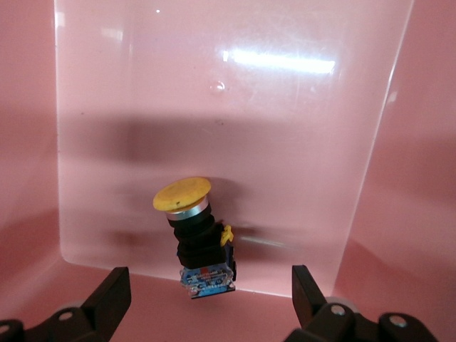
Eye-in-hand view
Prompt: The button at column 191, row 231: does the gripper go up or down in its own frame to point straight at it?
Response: Up.

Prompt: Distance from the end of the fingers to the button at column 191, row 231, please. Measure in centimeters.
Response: ~2.9 centimeters.

